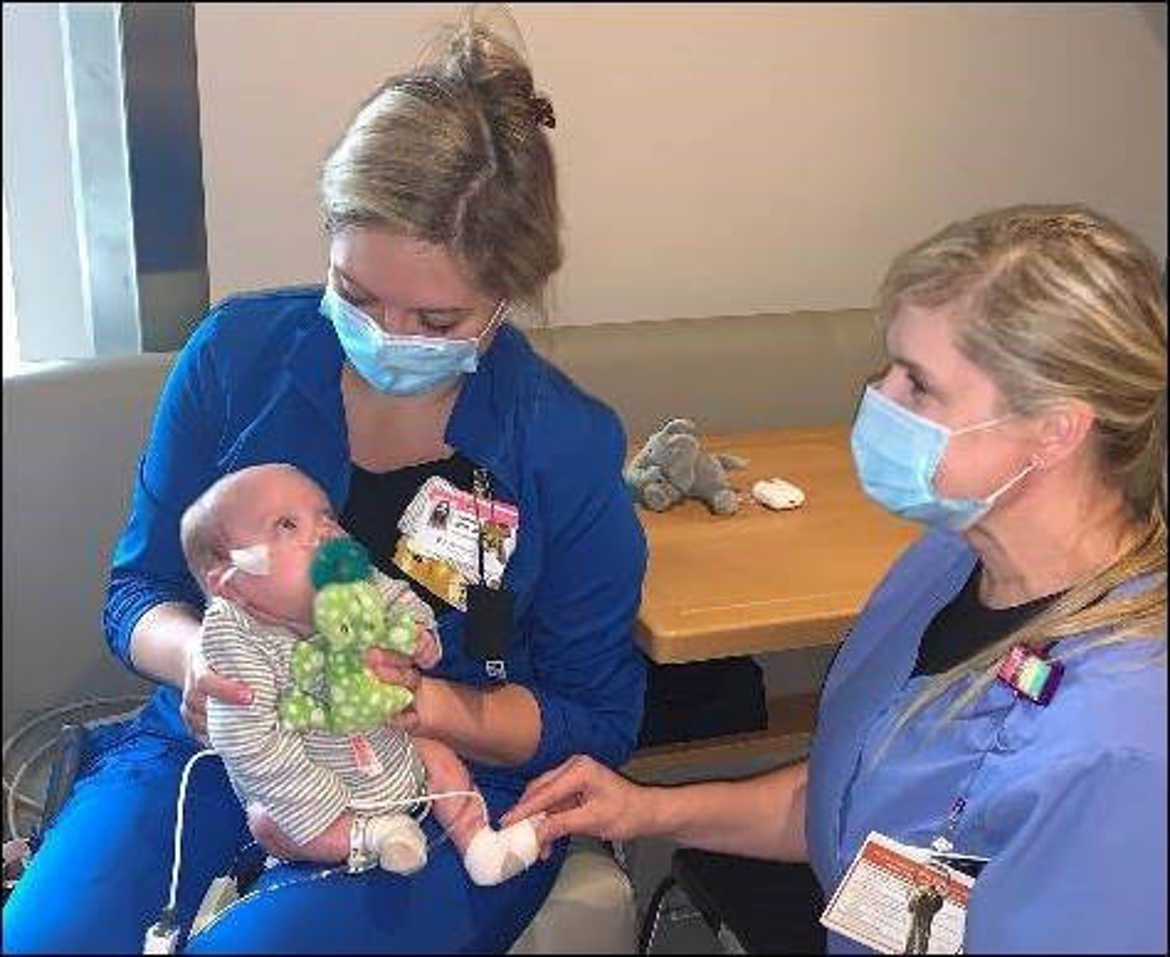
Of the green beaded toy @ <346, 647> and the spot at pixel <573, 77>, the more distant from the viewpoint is the spot at pixel <573, 77>.
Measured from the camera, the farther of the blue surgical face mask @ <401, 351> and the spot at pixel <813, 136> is the spot at pixel <813, 136>.
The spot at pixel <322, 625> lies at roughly 1.55 meters from the camera.
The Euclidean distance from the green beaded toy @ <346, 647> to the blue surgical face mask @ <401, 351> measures 0.31 meters.
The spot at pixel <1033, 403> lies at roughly 1.58 meters from the camera.
